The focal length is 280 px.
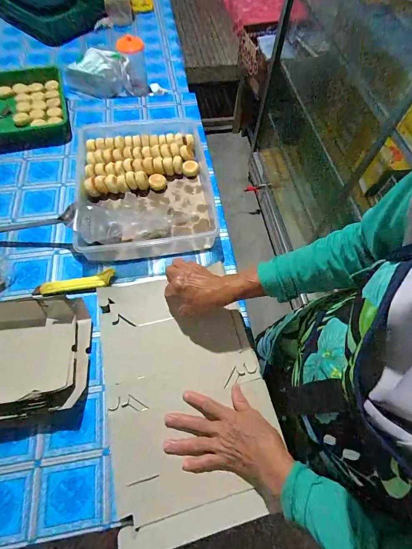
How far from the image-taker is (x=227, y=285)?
0.43 meters

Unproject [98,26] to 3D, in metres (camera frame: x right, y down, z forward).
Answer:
(-0.378, -0.874, 0.998)

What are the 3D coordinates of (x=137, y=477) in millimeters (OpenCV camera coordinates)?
(-99, 292, 406)

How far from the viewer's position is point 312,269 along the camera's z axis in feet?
1.29

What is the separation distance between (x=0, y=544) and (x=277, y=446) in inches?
15.36

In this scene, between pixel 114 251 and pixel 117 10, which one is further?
pixel 117 10

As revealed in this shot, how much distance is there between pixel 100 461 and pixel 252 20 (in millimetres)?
2449

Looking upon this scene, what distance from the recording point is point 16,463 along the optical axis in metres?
0.42

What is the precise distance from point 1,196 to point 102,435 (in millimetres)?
563

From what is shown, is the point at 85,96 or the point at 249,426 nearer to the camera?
the point at 249,426

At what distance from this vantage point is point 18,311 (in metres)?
0.49

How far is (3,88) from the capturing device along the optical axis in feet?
2.58

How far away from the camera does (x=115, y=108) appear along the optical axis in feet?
2.55

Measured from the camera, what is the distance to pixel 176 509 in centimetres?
39.1

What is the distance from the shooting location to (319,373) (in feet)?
1.14

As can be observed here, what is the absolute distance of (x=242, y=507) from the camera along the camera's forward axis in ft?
1.29

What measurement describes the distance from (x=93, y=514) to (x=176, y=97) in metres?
0.95

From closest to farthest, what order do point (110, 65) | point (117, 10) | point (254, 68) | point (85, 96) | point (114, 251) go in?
point (114, 251) < point (110, 65) < point (85, 96) < point (117, 10) < point (254, 68)

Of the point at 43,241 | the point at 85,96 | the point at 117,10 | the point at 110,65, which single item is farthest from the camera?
the point at 117,10

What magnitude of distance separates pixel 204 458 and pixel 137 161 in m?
0.60

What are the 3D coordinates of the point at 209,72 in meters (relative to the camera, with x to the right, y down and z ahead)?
(0.021, -1.047, 1.469)

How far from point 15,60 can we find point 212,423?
1.28 m

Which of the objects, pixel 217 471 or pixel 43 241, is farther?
pixel 43 241
